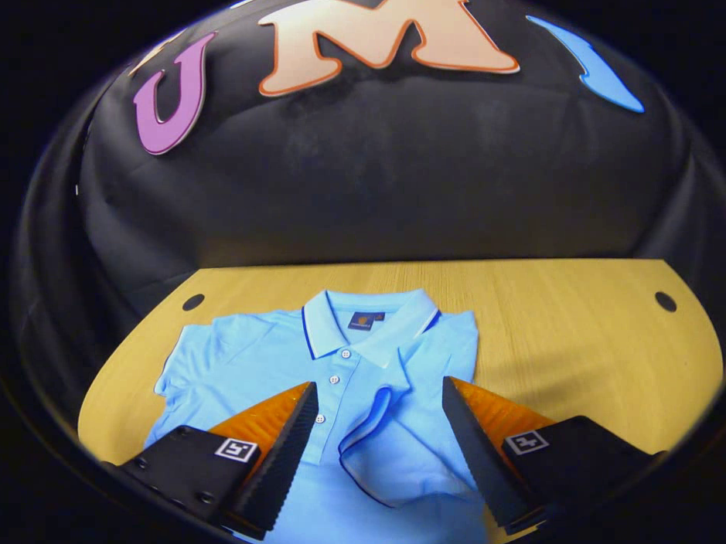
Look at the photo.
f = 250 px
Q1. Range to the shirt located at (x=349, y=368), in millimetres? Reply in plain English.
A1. The shirt located at (x=349, y=368) appears at a camera distance of 246 mm.

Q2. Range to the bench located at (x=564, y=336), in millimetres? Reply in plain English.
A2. The bench located at (x=564, y=336) appears at a camera distance of 204 mm.

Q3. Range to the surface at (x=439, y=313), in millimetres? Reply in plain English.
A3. The surface at (x=439, y=313) appears at a camera distance of 288 mm.

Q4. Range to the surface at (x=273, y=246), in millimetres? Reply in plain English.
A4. The surface at (x=273, y=246) appears at a camera distance of 437 mm.

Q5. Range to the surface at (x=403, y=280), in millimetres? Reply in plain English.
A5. The surface at (x=403, y=280) appears at a camera distance of 370 mm.

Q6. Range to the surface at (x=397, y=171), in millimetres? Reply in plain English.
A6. The surface at (x=397, y=171) appears at a camera distance of 307 mm.

